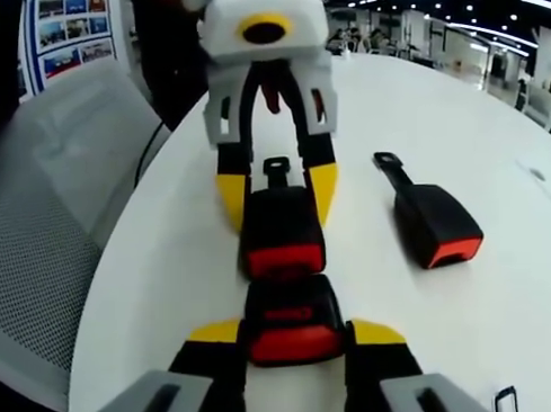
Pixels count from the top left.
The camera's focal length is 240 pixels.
Query: Need the farther of the point at column 476, row 122 and the point at column 385, row 24 from the camera.
A) the point at column 476, row 122
B) the point at column 385, row 24
Result: B
Query: Need the farther of the point at column 410, row 296 and the point at column 120, row 148 from the camera.
A) the point at column 410, row 296
B) the point at column 120, row 148
Result: B
Query: Need the farther of the point at column 190, row 297 and the point at column 181, row 229 from the camera.
A) the point at column 190, row 297
B) the point at column 181, row 229
Result: B
